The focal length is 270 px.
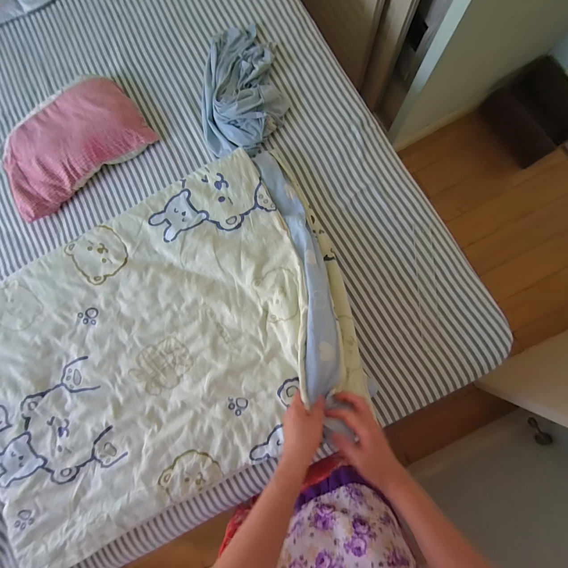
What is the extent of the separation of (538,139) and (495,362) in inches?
39.25

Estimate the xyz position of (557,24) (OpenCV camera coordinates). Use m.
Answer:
(0.903, -0.858, 0.876)

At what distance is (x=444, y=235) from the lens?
0.637m

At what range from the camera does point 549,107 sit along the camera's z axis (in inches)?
38.88

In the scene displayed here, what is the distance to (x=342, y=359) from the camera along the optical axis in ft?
1.644

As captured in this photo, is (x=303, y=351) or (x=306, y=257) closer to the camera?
(x=303, y=351)

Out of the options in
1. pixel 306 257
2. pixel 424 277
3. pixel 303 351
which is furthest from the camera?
pixel 424 277

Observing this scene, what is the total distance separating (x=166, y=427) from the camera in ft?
1.948

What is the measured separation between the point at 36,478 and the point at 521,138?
1873 mm

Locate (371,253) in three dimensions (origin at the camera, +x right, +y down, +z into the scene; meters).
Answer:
(0.213, -0.073, 0.643)

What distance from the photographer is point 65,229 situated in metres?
0.734

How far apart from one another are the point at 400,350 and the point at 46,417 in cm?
83.4

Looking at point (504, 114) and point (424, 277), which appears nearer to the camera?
point (424, 277)

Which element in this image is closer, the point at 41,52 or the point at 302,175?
the point at 302,175

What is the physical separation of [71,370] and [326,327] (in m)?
0.603

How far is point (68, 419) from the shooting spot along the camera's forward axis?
61.3 cm

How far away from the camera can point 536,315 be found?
1133 millimetres

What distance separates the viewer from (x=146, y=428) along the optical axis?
59.2cm

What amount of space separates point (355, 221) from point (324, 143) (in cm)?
22.6

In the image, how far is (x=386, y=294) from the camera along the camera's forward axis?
0.630 m

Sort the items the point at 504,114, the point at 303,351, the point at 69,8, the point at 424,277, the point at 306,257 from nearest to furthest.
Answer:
the point at 303,351, the point at 306,257, the point at 424,277, the point at 69,8, the point at 504,114

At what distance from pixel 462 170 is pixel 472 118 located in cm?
20.9

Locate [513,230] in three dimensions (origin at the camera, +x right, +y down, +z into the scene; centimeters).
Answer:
(91.8, -21.4, 106.1)
